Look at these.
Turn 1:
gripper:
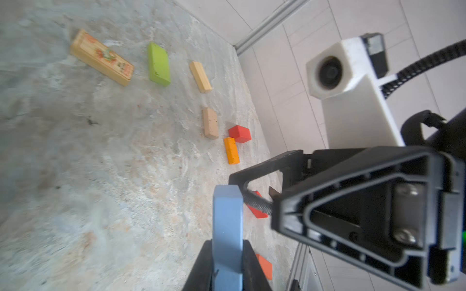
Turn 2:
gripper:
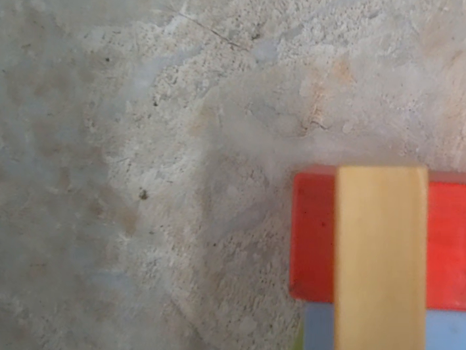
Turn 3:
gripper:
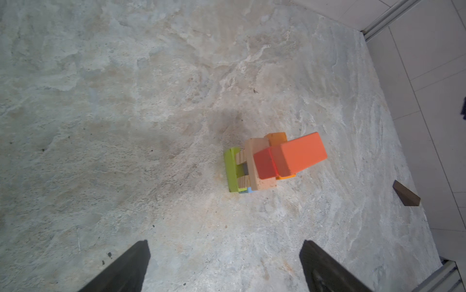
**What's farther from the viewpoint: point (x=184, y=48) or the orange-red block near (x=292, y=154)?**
Point (x=184, y=48)

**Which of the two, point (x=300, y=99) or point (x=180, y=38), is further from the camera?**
Point (x=300, y=99)

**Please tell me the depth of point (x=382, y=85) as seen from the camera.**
23.3 in

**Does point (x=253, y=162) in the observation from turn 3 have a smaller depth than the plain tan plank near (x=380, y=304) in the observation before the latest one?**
No

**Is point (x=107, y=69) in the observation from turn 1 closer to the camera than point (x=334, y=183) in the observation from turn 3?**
Yes

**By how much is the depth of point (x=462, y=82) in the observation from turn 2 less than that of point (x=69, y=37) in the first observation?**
2.8 in

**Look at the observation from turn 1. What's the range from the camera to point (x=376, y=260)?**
3.1 in

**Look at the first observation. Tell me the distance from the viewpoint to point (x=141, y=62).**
10.2 in

